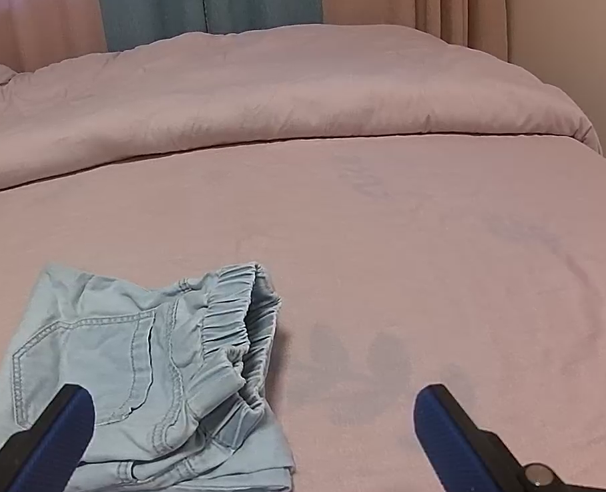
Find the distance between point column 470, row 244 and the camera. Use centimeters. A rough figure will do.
39 centimeters from the camera.
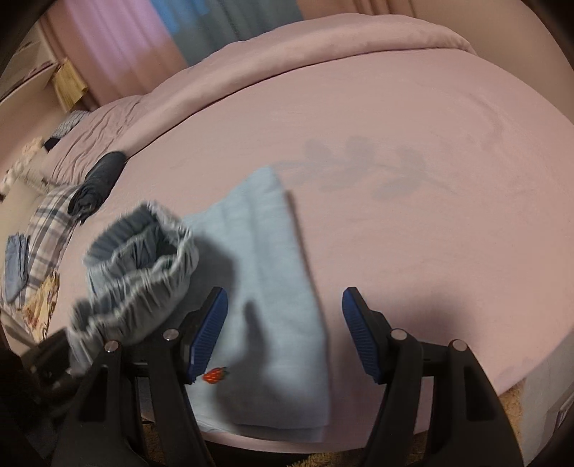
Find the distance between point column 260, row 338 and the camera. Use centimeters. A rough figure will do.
13 centimeters from the camera.
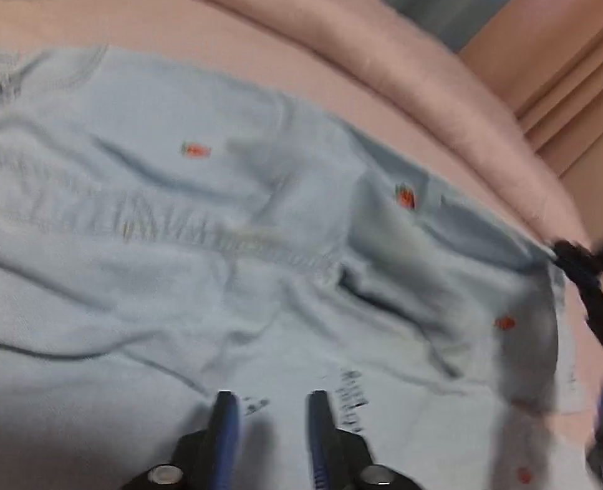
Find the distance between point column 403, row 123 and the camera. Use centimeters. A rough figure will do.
55 centimeters from the camera.
